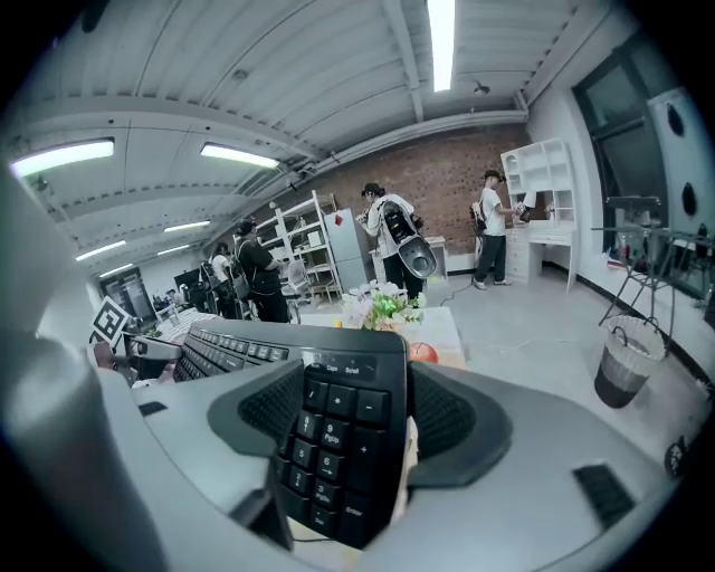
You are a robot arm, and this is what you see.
how far is the spot at (261, 266) from the spot at (423, 244) in real life
(Unit: m) About 1.67 metres apart.
At what distance from the camera does the spot at (423, 244) appear (m)? Roughly 1.64 metres.
Along the viewing direction, how far away is the spot at (468, 260) (m)? It's about 2.71 metres away.
Is the spot at (303, 284) more than 4.3 metres from where the picture was taken? Write 1 for yes and 0 for no. 0
